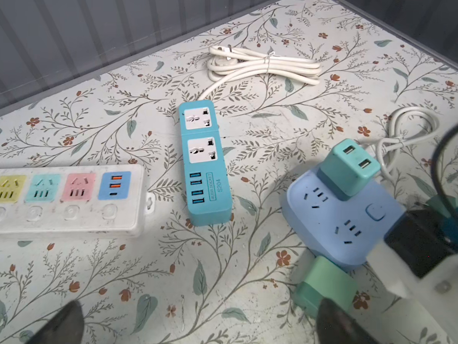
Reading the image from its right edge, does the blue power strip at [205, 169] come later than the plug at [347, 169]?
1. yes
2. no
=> 1.
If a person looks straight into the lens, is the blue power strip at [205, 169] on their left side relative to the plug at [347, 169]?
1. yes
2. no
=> 2.
